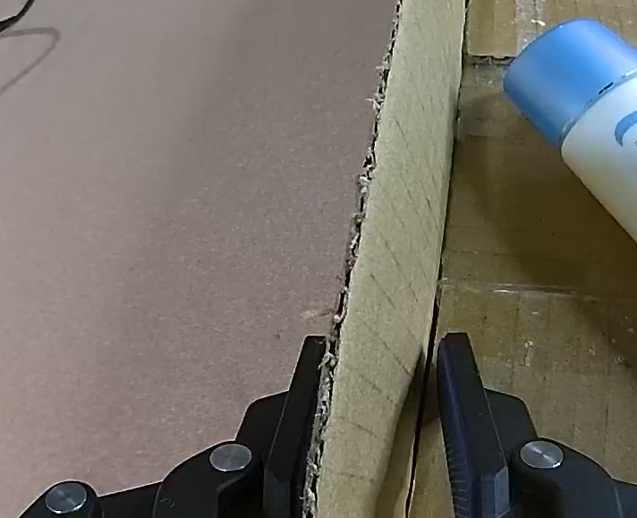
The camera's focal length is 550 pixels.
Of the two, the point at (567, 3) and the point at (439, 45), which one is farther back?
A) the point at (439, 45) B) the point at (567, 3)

B

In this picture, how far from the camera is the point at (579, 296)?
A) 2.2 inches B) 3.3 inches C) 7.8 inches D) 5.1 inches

D

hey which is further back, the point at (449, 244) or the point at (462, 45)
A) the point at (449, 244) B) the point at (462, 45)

B

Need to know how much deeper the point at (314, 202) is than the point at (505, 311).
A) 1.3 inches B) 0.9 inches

A

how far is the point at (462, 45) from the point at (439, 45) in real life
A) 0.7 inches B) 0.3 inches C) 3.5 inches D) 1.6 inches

D

